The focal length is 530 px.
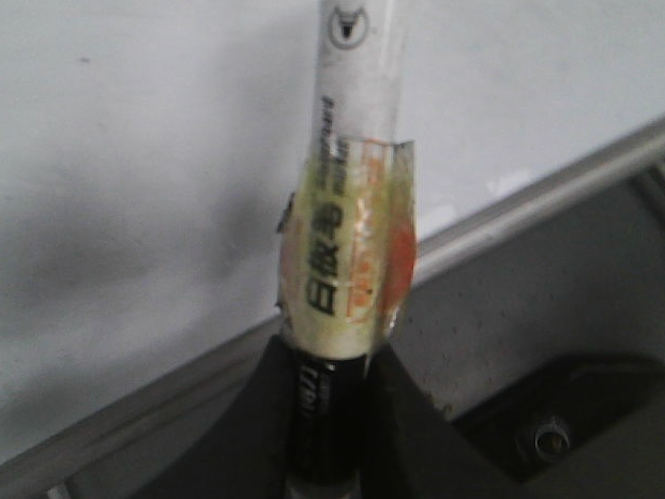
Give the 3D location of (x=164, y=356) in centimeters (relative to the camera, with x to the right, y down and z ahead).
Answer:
(-5.8, 3.6, 18.4)

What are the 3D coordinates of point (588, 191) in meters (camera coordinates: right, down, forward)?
(0.101, -0.023, 0.210)

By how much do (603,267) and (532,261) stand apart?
13.5cm

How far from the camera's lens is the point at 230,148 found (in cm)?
14.8

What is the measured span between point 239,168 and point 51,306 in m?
0.07

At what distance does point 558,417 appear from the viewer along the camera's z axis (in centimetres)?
82.9

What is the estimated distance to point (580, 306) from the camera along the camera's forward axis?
3.336ft

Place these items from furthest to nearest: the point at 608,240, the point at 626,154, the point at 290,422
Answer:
the point at 608,240 → the point at 626,154 → the point at 290,422

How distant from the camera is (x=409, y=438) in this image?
0.255ft

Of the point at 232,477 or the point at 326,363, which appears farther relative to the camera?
the point at 326,363

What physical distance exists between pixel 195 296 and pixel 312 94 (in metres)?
0.07

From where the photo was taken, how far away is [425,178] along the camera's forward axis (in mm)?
181

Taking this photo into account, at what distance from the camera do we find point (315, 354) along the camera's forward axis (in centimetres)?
9.4

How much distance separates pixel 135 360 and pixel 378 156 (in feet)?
0.42

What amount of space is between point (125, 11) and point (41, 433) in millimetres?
143

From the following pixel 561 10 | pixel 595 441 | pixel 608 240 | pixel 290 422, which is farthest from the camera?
pixel 608 240

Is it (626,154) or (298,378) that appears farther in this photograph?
(626,154)

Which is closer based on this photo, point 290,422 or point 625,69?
point 290,422

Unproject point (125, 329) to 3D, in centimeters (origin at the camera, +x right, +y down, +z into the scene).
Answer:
(-6.6, 2.5, 17.1)

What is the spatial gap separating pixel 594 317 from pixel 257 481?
1077 millimetres

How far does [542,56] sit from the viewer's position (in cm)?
16.9

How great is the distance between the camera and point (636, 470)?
691mm

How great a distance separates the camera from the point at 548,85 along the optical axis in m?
0.18
